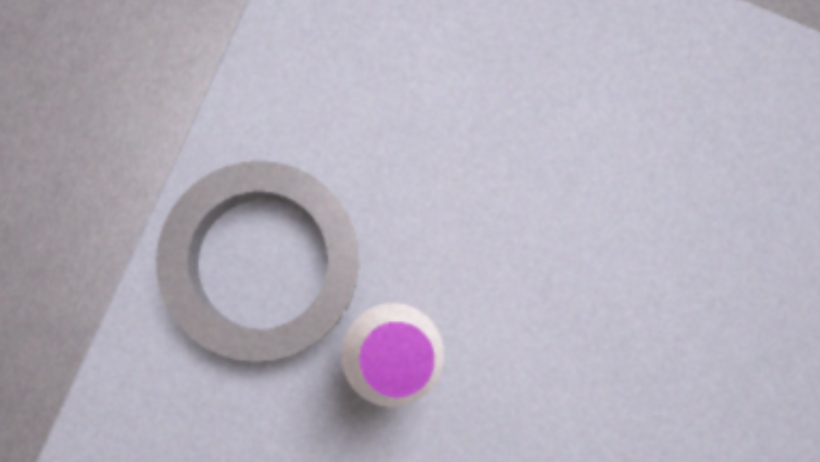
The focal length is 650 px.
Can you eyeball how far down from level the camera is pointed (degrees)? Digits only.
81
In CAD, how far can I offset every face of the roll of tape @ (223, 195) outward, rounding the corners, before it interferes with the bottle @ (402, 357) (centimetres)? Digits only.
0.7
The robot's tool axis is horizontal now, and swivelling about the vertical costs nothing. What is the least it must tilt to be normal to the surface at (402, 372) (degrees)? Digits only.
90
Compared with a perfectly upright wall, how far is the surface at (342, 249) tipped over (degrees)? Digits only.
90
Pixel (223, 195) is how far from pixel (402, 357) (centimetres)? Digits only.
15.7
